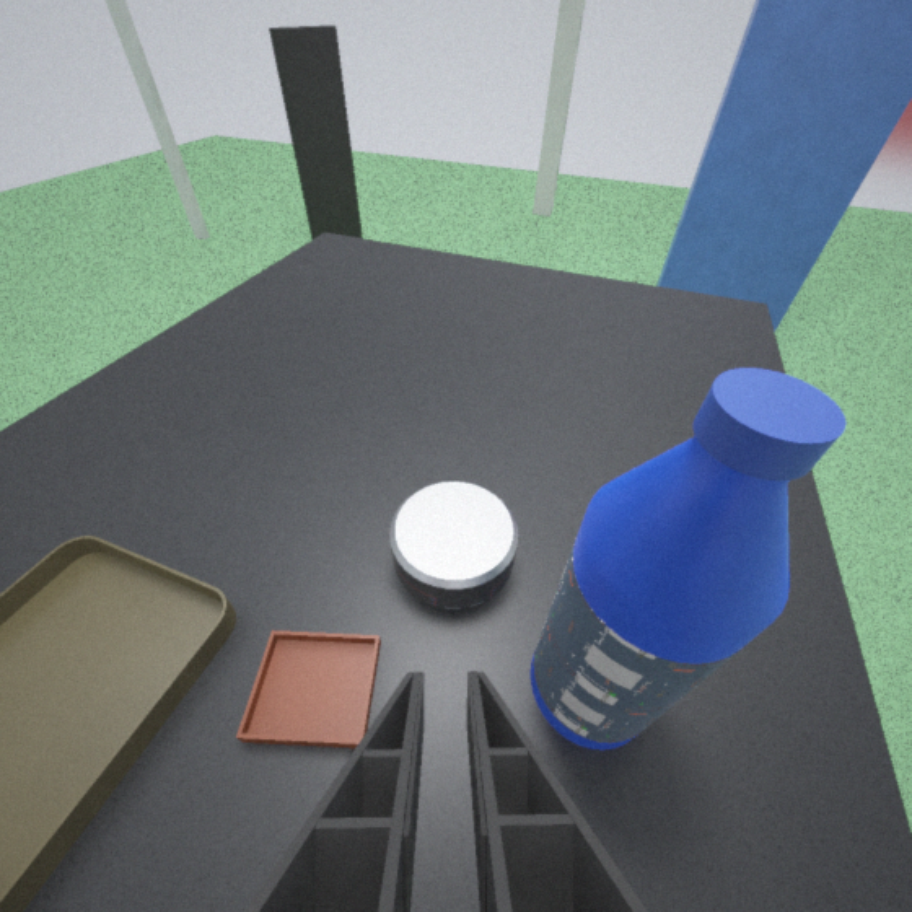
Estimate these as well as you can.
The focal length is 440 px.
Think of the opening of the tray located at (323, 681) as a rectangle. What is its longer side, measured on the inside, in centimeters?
6.1
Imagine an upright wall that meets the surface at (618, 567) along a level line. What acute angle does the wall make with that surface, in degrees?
27
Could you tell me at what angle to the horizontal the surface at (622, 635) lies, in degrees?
90
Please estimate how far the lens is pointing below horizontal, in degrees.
45
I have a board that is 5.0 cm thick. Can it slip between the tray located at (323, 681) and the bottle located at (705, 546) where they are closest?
Yes.
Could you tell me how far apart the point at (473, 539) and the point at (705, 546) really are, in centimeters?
17.3
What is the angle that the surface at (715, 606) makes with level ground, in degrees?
63
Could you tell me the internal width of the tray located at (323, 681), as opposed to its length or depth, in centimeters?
5.2
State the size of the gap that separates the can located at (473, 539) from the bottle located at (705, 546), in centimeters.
3.9
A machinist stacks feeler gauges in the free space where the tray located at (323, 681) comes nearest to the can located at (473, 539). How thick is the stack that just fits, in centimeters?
3.4
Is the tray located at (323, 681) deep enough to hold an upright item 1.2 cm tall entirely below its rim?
No.
